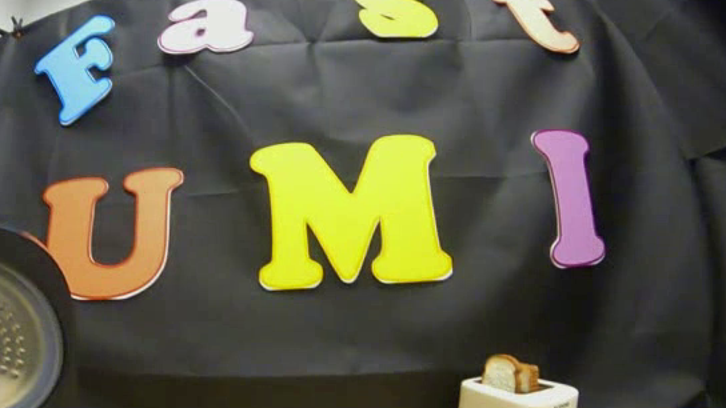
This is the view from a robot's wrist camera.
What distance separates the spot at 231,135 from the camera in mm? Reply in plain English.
In this image, the depth of the spot at 231,135 is roughly 755mm.
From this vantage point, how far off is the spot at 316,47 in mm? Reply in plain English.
The depth of the spot at 316,47 is 817mm.
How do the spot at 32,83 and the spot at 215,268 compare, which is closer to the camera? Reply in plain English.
For the spot at 32,83 versus the spot at 215,268, closer to the camera is the spot at 215,268.
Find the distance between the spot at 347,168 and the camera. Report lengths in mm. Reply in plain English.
Looking through the camera, the spot at 347,168 is about 729mm away.
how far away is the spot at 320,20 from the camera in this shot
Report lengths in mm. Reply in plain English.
Measured from the camera, the spot at 320,20 is 841mm away.
